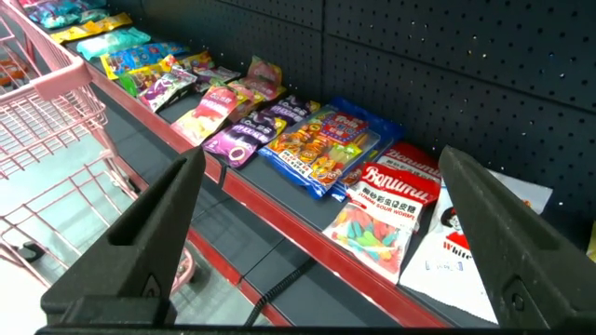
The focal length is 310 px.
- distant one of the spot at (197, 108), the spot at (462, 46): The spot at (197, 108)
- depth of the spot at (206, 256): 94.1 cm
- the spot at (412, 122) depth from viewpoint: 61.1 cm
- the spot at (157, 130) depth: 72.2 cm
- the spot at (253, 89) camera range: 75.9 cm
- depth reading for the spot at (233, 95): 70.5 cm
